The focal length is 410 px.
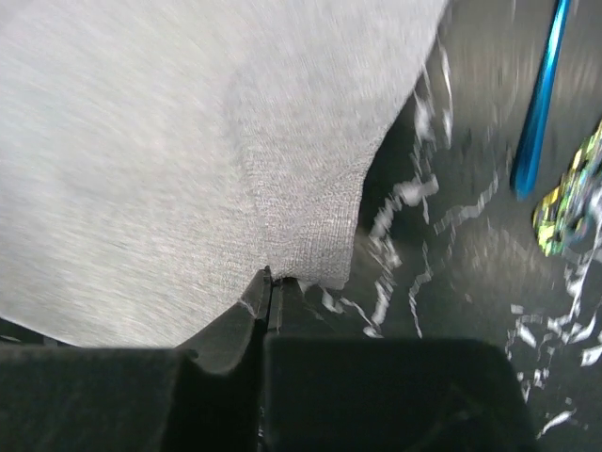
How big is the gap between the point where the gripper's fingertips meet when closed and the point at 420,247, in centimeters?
11.5

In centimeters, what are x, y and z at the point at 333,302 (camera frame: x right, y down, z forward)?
(2.0, 4.8, 25.6)

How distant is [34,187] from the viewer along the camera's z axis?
0.29 m

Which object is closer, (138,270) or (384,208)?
(384,208)

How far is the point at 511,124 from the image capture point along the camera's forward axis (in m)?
0.20

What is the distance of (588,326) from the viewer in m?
0.22

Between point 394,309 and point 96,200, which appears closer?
point 394,309

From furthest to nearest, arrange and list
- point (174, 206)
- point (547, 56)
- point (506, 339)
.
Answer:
point (174, 206)
point (506, 339)
point (547, 56)

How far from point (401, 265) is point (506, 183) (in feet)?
0.23

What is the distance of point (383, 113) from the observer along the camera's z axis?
0.22 meters

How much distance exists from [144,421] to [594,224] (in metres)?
0.24

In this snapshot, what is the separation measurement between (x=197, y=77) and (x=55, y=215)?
150 millimetres

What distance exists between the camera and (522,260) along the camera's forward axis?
21.9cm

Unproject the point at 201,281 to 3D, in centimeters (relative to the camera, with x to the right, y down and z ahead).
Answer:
(-6.7, 3.7, 27.5)

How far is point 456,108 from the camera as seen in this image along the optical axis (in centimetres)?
21.0

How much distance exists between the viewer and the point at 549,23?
0.19m

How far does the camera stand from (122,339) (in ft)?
0.99

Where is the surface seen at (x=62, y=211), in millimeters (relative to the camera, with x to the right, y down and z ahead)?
(-172, -10, 290)

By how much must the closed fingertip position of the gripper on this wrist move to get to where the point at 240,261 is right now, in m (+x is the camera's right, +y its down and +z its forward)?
(-0.029, 0.004, 0.114)

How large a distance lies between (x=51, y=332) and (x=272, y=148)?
9.22 inches

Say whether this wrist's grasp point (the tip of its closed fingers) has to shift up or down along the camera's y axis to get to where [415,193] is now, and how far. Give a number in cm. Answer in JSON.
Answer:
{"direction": "up", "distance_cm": 3.7}

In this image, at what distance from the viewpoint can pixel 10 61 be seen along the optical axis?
0.27m

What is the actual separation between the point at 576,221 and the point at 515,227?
1.09 inches

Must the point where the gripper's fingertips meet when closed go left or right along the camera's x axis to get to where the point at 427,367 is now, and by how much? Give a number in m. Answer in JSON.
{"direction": "right", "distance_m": 0.020}

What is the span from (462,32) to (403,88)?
1.46 inches

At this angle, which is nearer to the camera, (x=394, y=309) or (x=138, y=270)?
(x=394, y=309)

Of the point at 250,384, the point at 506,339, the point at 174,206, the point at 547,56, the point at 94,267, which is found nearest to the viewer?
the point at 250,384
